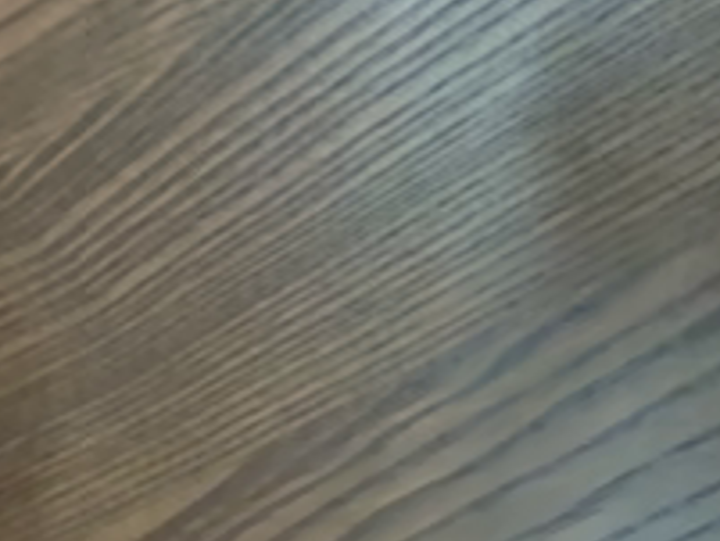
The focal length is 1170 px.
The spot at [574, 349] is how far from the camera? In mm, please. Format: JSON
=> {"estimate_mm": 258}
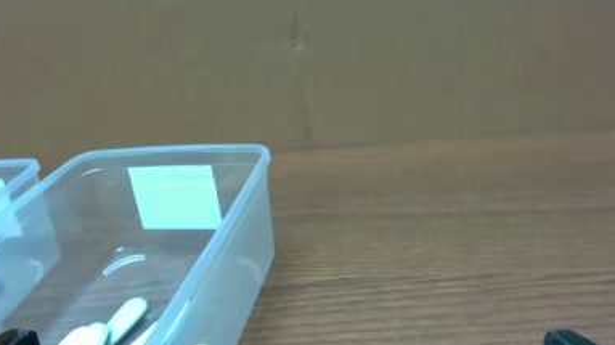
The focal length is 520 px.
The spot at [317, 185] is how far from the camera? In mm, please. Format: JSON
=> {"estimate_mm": 560}
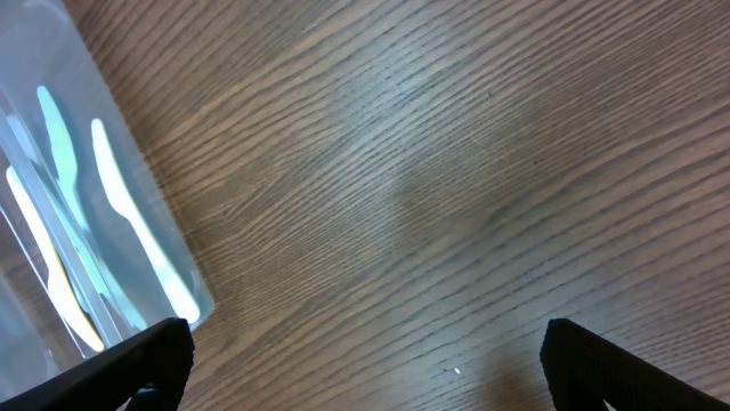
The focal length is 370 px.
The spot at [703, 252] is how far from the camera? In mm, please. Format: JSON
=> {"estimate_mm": 216}
